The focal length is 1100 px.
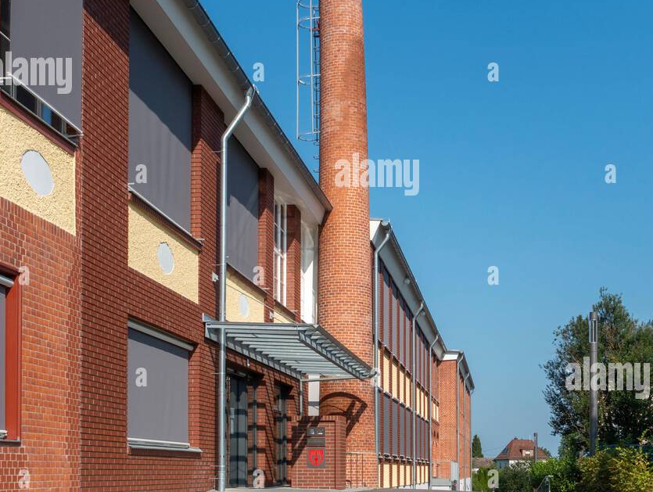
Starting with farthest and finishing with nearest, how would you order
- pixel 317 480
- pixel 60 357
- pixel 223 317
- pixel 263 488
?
pixel 317 480
pixel 263 488
pixel 223 317
pixel 60 357

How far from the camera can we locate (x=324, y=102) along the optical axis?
3204cm

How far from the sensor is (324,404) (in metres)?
30.4

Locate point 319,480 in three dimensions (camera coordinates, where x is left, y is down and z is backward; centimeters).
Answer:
(18, 611, -2898)

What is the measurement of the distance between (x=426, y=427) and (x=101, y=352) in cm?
4075

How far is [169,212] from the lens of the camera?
60.1ft

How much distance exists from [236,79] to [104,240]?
6.43 m

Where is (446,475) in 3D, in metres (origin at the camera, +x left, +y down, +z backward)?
(-7.24, 13.90, -66.84)

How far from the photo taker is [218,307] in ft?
67.8

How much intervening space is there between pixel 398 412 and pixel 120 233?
27.2m

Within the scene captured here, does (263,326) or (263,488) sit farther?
(263,488)

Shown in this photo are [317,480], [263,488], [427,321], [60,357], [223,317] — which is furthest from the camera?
[427,321]

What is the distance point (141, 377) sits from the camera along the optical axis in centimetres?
1676

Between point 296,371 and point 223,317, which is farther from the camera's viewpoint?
point 296,371

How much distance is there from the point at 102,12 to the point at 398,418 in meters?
28.7

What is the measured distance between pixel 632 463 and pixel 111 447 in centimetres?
841

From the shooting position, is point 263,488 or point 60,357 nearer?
point 60,357

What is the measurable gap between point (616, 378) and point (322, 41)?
85.1ft

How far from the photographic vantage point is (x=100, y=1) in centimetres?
1493

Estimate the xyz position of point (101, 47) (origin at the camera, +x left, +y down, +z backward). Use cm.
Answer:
(303, -268, -1492)

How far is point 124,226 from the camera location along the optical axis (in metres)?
15.9

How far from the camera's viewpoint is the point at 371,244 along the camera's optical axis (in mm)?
34237

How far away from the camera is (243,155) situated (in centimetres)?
2349
